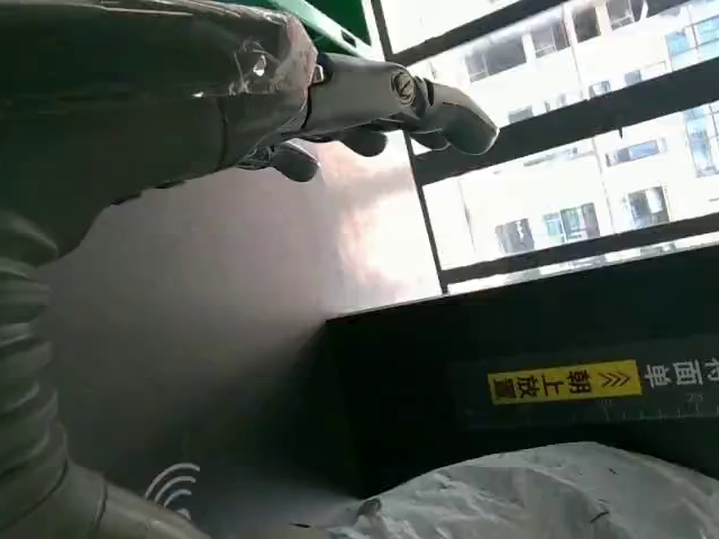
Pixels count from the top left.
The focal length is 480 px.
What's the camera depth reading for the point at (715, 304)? 253 mm
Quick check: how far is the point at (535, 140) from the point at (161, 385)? 2584 mm
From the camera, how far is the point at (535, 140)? 2491 mm
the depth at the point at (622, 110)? 2270 mm
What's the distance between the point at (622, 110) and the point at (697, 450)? 2447 mm
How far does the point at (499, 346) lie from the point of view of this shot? 311 mm
